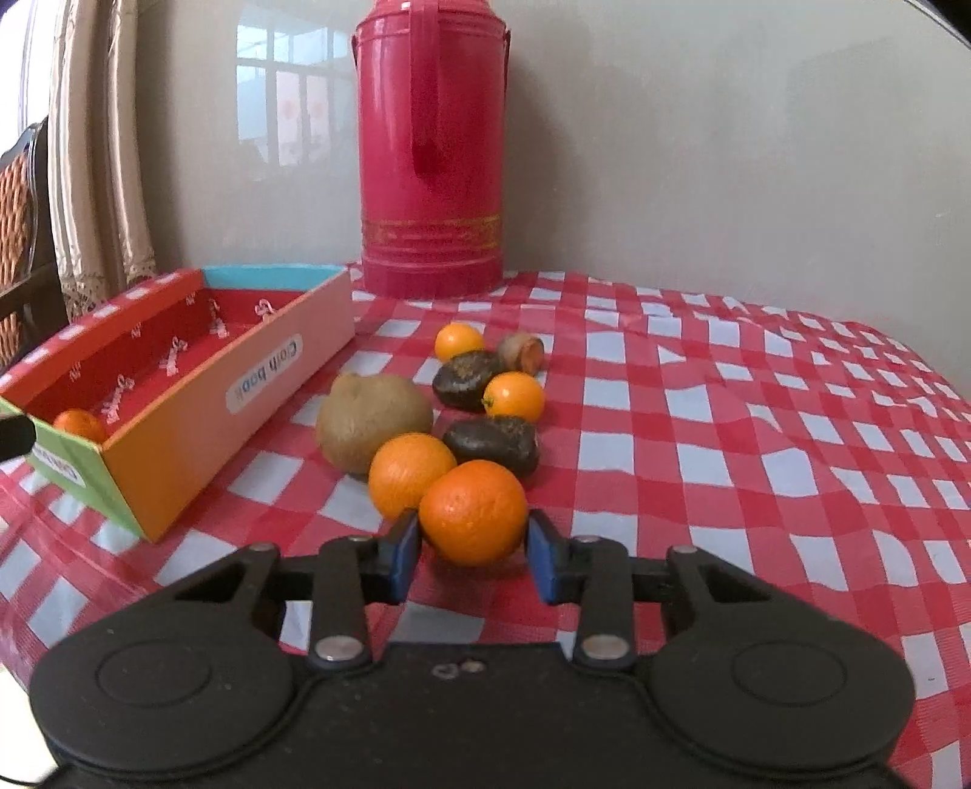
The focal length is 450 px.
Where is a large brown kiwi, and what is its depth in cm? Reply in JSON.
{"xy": [362, 412], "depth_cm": 19.8}
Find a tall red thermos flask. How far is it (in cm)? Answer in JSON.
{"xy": [433, 61], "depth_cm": 27.4}
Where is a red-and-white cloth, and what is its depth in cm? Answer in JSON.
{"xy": [794, 445], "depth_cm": 22.8}
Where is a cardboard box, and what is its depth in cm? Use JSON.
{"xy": [129, 363], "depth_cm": 28.9}
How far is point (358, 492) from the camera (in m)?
0.21
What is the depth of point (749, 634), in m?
0.05
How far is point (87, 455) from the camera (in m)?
0.14
